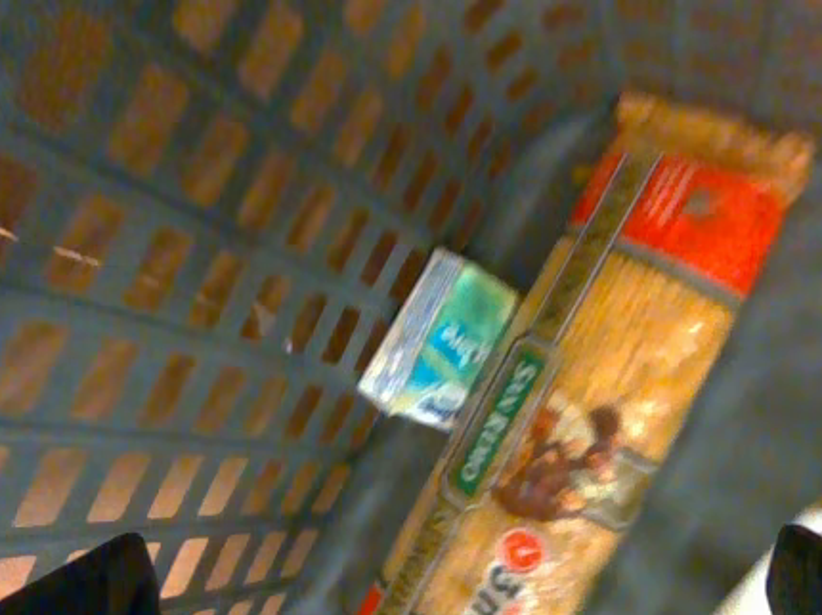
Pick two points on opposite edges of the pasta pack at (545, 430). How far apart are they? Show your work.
Physical size ≈ 8.2 cm
Endpoints: (480, 395), (646, 484)
Size in the image = √((646 - 480)² + (484 - 395)²) = 188 px
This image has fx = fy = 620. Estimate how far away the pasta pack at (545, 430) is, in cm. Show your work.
Depth = focal length × physical size / size in the image = 620 × 8.2 / 188 = 27.0 cm
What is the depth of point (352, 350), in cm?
27.6
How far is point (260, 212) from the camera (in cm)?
20.7
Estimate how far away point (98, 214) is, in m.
0.165
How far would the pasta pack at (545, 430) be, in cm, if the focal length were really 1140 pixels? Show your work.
Depth = focal length × physical size / size in the image = 1140 × 8.2 / 188 = 49.7 cm
